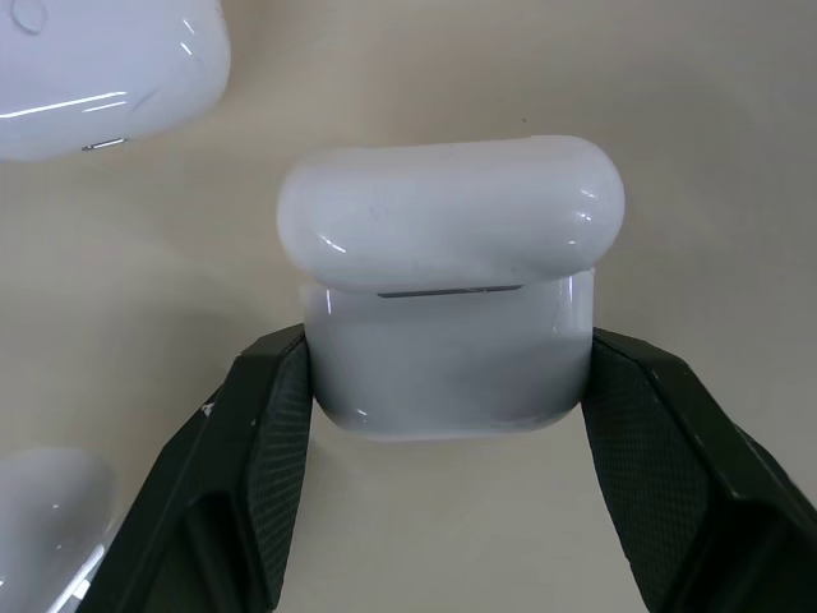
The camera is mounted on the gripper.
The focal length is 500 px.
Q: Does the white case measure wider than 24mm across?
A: Yes
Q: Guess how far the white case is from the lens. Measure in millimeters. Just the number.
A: 80
